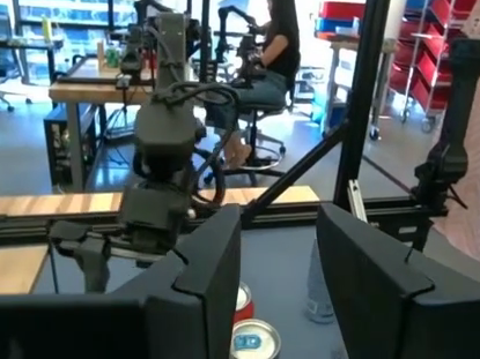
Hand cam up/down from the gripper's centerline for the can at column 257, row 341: Down.
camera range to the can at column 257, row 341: 14.2 in.
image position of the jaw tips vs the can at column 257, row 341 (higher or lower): Higher.
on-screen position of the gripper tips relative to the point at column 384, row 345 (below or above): Above.
